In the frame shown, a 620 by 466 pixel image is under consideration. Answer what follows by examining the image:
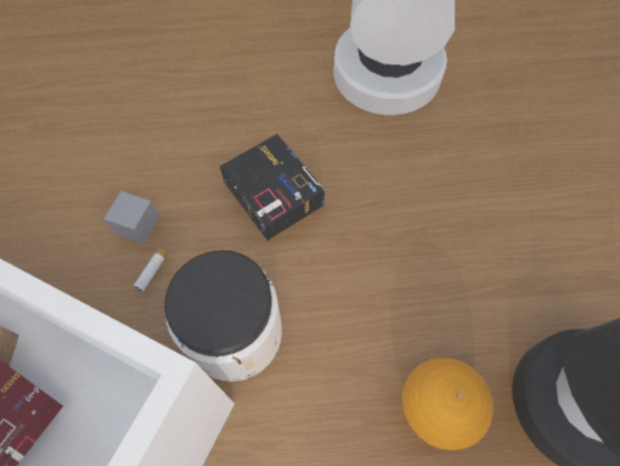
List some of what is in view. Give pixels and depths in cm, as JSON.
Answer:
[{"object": "jar", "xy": [224, 314], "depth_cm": 36.7}, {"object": "battery", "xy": [151, 269], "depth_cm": 47.9}, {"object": "box", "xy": [272, 186], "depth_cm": 49.4}, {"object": "cube", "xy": [131, 217], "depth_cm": 47.8}]

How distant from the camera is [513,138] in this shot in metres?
0.560

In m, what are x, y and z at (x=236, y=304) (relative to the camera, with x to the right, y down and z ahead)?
(-0.055, 0.053, 0.371)

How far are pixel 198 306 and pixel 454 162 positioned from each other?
323 mm

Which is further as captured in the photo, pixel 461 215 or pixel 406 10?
pixel 461 215

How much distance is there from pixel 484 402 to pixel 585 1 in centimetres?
55.2

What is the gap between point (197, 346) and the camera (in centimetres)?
35.7

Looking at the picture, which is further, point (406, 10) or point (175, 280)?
point (406, 10)

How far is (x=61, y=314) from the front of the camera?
29.5cm

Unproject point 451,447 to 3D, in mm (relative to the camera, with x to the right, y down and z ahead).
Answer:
(106, 160, 386)

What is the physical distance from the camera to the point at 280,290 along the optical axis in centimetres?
48.2

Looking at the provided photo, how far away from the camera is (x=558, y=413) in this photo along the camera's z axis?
40.3 cm

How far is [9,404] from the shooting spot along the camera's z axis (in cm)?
38.7

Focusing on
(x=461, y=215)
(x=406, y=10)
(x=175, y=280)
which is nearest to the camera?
(x=175, y=280)

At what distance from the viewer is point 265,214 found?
480 mm

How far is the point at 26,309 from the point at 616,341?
478 millimetres

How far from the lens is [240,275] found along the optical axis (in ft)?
1.249

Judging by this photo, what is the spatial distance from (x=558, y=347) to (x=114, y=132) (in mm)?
496
